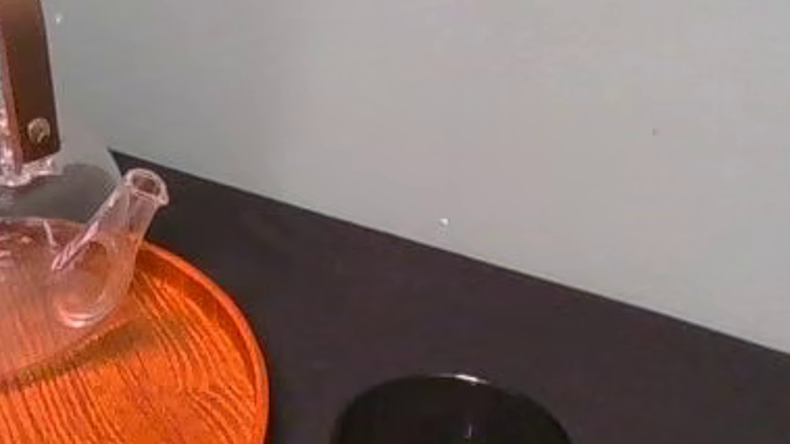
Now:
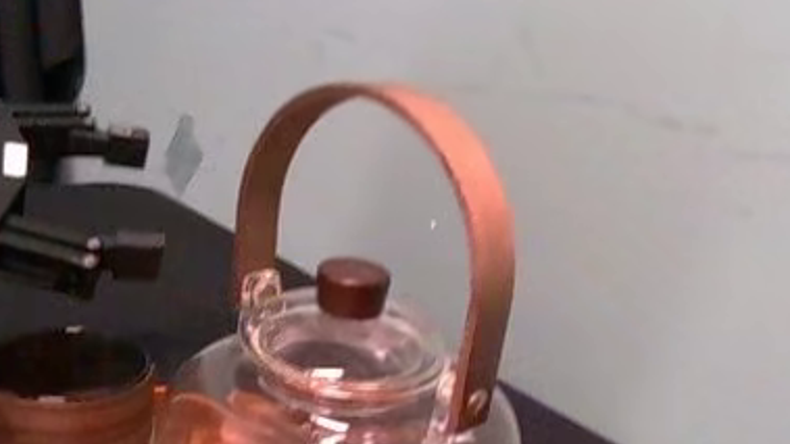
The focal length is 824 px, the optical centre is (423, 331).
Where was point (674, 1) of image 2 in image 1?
out of view
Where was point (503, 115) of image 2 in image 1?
out of view
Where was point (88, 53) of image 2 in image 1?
out of view
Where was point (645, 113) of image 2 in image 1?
out of view
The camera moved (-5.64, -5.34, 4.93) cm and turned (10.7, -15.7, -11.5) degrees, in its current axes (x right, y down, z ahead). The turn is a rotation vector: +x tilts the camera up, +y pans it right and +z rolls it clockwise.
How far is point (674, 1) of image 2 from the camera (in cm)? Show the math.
Same point in image 1: out of view, so can't triangulate
Estimated depth ≈ 41.3 cm
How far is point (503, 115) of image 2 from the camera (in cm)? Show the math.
Same point in image 1: out of view, so can't triangulate
Estimated depth ≈ 50.6 cm
